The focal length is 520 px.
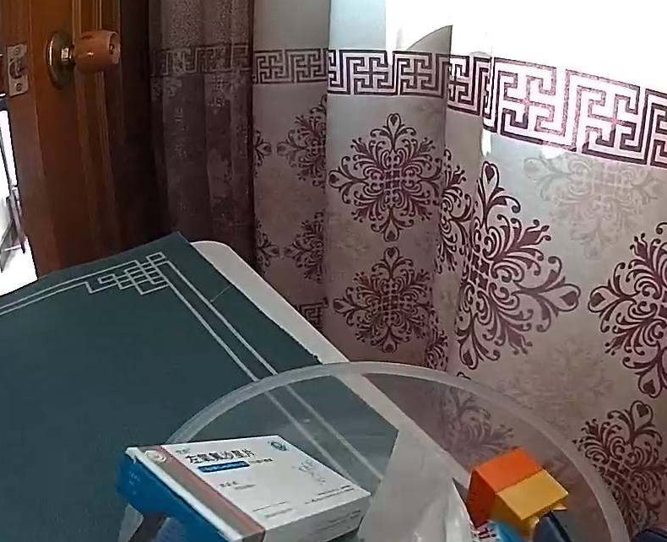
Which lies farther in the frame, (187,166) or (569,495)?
(187,166)

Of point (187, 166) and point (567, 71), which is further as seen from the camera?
point (187, 166)

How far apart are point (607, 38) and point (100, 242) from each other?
652 mm

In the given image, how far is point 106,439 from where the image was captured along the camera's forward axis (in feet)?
0.92

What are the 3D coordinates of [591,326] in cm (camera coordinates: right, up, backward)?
(17.5, -3.2, -32.3)

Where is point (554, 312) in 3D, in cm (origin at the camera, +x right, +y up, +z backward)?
(14.4, -2.3, -31.9)

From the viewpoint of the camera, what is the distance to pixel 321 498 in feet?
0.63

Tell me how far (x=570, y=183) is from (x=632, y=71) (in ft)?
0.27

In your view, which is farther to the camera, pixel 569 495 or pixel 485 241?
pixel 485 241

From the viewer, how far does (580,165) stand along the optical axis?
0.917 feet

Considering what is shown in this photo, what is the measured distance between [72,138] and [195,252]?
0.26m

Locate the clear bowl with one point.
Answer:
(600, 501)

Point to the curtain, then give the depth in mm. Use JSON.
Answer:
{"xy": [655, 306], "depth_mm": 318}

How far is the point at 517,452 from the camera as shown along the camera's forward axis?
9.11 inches

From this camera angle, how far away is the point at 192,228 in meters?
0.88

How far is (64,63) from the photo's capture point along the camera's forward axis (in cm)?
51.1

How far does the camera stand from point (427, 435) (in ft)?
0.96

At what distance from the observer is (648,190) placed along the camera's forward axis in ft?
0.94

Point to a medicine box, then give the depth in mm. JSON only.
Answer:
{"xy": [250, 501], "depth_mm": 173}

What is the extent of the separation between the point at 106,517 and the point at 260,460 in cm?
10.2
